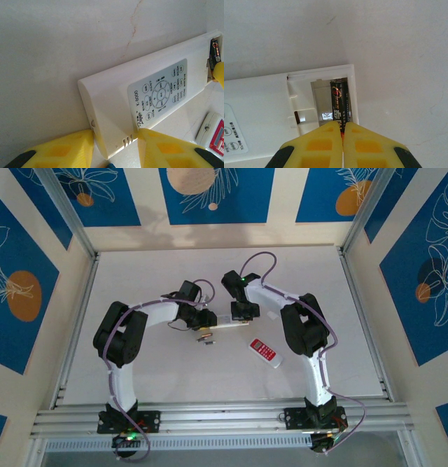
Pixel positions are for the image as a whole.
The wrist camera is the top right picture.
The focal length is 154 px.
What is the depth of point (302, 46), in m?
0.093
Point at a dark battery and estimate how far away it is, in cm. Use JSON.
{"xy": [341, 98], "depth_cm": 8.6}
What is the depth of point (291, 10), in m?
0.086
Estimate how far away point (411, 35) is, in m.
0.095
